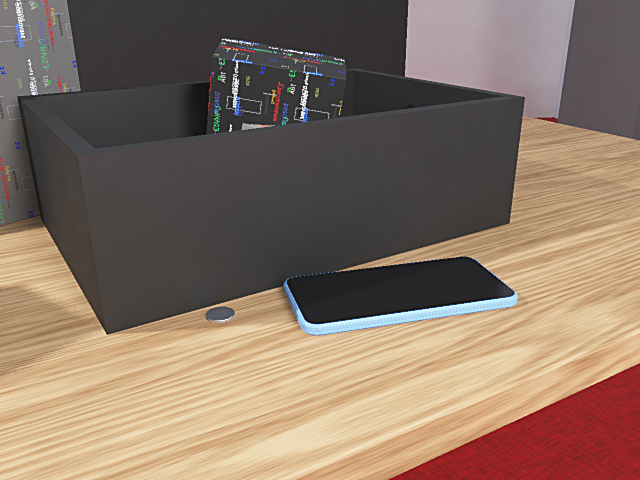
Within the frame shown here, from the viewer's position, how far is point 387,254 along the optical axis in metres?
0.51

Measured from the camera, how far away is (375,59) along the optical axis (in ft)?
4.30

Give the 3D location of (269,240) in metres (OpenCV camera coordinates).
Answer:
(-0.037, 0.000, 0.440)

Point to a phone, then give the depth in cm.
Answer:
(395, 294), 42.9 cm

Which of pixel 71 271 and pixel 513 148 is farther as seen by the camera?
pixel 513 148

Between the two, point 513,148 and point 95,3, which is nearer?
point 513,148

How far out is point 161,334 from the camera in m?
0.40

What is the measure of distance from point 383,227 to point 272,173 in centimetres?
11.8

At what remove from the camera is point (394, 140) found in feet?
1.55

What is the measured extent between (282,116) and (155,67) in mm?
618

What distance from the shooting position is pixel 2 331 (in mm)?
400

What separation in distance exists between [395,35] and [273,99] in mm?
854

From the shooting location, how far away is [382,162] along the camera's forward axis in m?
0.47

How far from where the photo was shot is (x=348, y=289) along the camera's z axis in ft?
1.43

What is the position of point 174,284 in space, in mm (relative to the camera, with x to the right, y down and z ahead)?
(-99, 30, 410)

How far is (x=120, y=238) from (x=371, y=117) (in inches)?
7.94

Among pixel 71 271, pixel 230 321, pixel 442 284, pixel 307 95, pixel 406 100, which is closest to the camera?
pixel 230 321

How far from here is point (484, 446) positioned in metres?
1.17
